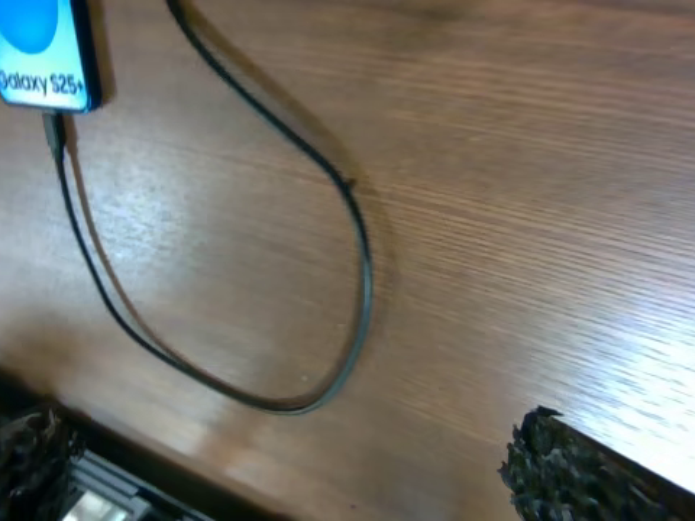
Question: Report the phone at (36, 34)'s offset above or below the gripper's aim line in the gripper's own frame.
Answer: 3.0 in up

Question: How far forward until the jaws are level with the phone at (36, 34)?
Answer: 7.4 in

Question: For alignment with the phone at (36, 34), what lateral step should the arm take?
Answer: 5.2 in left

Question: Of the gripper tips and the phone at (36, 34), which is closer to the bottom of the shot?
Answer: the gripper tips

